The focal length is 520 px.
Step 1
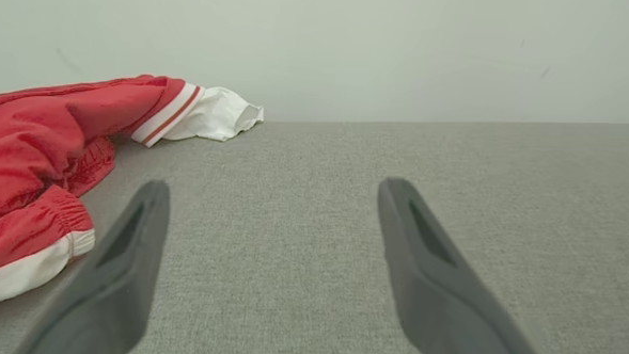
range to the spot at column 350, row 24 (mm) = 615
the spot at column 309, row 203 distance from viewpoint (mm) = 349
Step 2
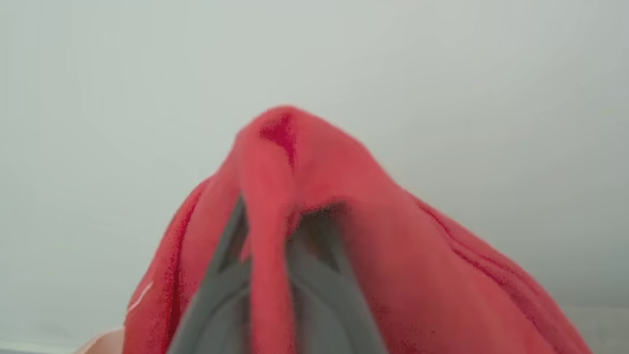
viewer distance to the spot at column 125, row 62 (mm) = 419
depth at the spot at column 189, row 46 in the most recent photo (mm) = 403
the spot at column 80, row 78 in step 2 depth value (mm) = 435
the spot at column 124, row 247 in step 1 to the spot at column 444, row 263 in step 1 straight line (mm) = 55
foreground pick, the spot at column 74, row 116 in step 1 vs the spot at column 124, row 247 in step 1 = spot at column 124, row 247 in step 1
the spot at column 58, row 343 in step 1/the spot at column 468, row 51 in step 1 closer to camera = spot at column 58, row 343 in step 1
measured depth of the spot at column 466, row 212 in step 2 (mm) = 437
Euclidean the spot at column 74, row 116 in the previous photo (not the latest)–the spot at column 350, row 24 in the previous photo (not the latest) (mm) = 364
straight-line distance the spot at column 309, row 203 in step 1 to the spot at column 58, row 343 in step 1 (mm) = 284
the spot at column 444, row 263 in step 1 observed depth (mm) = 90
